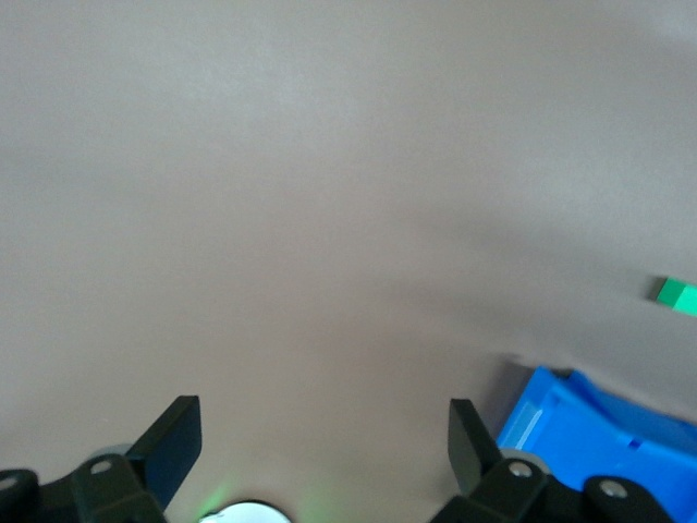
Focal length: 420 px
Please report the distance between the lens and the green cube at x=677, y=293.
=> About 54.3 cm from the camera.
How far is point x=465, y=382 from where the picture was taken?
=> Around 62.0 cm.
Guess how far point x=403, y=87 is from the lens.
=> It's 52.0 cm away.
